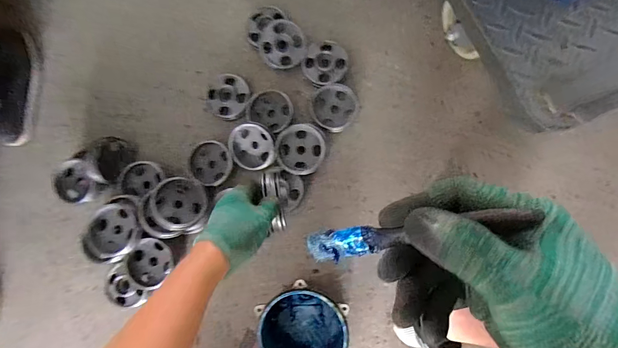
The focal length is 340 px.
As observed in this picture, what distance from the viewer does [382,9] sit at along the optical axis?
0.664 m

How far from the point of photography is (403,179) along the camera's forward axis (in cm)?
63.9

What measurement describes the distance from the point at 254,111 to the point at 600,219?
0.653 metres

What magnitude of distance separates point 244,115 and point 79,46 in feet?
1.243

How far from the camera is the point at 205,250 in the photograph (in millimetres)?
381

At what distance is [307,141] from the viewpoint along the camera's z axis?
63.2cm

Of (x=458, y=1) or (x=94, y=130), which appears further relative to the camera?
(x=94, y=130)

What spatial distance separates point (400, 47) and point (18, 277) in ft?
2.935

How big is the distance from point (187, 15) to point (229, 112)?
224mm

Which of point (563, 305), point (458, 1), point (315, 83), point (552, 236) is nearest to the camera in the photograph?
point (563, 305)

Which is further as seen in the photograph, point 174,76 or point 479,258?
point 174,76

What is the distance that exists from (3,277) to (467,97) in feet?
3.271

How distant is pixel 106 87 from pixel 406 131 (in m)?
0.606

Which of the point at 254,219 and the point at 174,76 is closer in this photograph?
the point at 254,219

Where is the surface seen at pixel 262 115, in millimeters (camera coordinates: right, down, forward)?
(-90, -114, 665)

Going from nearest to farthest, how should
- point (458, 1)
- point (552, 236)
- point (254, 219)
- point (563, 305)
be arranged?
point (563, 305) → point (552, 236) → point (254, 219) → point (458, 1)

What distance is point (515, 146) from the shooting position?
24.39 inches

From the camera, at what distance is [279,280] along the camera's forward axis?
2.147 ft

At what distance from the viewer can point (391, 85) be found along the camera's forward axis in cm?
65.8

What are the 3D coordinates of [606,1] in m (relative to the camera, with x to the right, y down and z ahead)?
(0.394, -0.229, 0.453)

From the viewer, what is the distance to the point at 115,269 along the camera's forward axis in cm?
67.0

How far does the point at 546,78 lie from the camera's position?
45.7 centimetres

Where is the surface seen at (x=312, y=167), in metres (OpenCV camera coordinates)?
(0.007, -0.012, 0.623)
